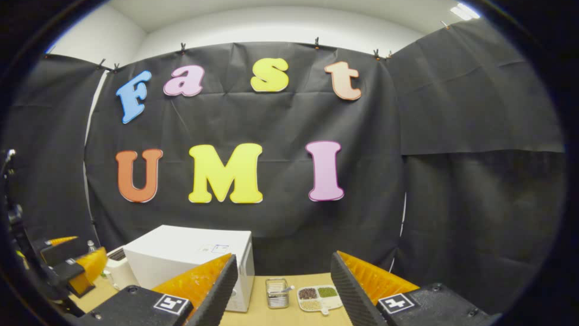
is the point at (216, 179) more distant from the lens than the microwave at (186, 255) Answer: Yes
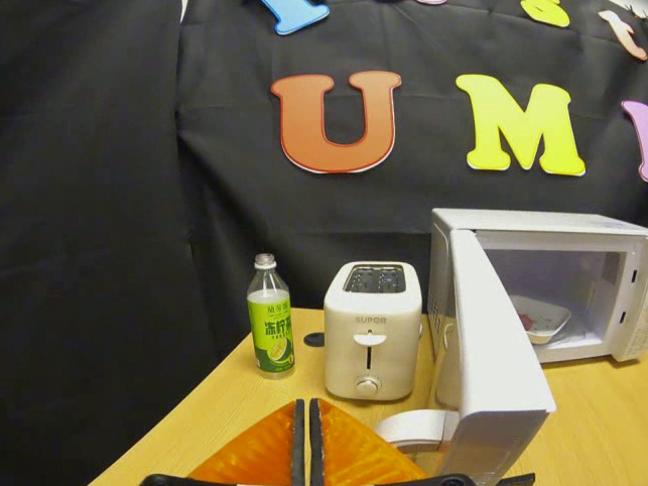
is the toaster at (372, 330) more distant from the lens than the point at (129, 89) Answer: No
